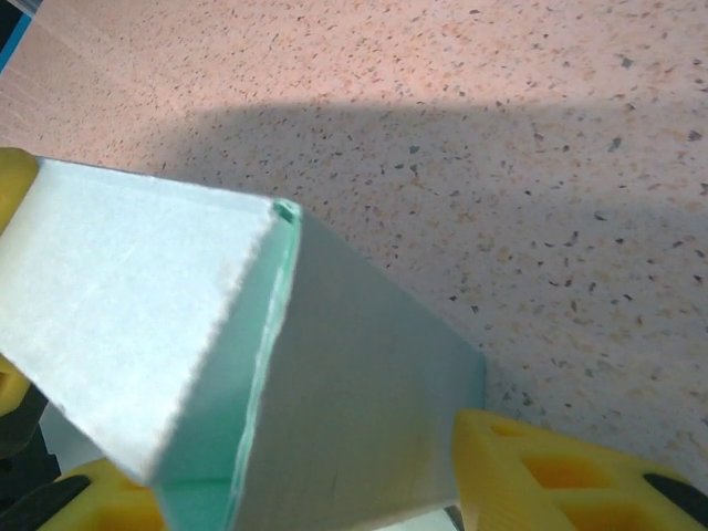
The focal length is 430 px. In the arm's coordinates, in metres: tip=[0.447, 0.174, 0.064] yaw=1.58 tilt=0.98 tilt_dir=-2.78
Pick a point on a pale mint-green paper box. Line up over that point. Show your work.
Pale mint-green paper box: pixel (232, 354)
Where the gripper would land: (362, 430)
Offset right in the image ≈ 0.006 m (measured in the arm's xy plane; from this camera angle, the point appears left of the landing spot)
Offset up in the image ≈ 0.006 m
Image right, in the arm's axes = (cos(yaw), sin(yaw)) = (cos(1.58), sin(1.58)) = (-0.009, 1.000)
Image up, in the arm's axes = (-sin(yaw), cos(yaw)) = (-1.000, -0.009)
Move = offset right · image right + offset up · image up = 0.006 · (-0.009, 1.000) + 0.006 · (-1.000, -0.009) = (-0.006, 0.006) m
Target = tip + move = (0.447, 0.174) + (-0.006, 0.006) = (0.441, 0.180) m
Length of the move = √((-0.006)² + 0.006²) = 0.008 m
Lined up before moving (within 0.02 m)? 0.008 < 0.02, so yes
